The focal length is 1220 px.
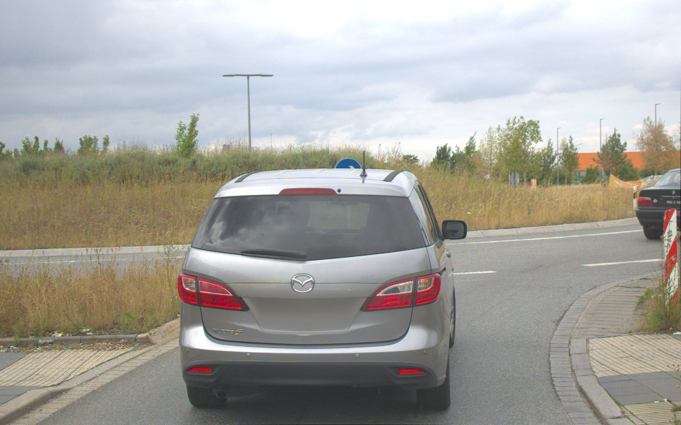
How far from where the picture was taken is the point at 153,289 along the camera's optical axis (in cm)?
1323

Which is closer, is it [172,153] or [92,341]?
[92,341]

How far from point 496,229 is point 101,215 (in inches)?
337

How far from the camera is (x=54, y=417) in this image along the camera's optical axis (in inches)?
321

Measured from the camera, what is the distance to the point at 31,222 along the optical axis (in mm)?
26123

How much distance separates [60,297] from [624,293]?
22.2 ft

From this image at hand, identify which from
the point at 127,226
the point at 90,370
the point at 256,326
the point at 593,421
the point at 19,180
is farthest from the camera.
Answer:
the point at 19,180

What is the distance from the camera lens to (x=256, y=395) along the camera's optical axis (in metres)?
7.20

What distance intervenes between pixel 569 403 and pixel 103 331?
4.84m

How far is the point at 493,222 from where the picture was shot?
25.8m

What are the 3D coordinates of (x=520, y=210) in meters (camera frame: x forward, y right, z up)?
(26.72, 4.00, -0.05)

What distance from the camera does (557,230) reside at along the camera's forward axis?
1022 inches

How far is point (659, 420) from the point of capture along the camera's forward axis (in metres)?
7.47

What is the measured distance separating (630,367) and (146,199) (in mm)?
19046

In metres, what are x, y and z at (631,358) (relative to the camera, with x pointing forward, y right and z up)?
(10.17, 2.45, -1.25)

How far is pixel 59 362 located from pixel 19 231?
13.5 metres

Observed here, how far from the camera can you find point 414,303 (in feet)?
23.6

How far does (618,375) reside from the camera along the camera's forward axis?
9.24 metres

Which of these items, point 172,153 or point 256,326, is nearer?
point 256,326

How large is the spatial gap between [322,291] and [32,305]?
563cm

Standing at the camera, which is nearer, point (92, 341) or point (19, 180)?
point (92, 341)

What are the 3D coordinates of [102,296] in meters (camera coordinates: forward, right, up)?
(11.51, -2.23, -0.83)

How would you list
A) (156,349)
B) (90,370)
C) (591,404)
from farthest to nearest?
(156,349) > (90,370) > (591,404)
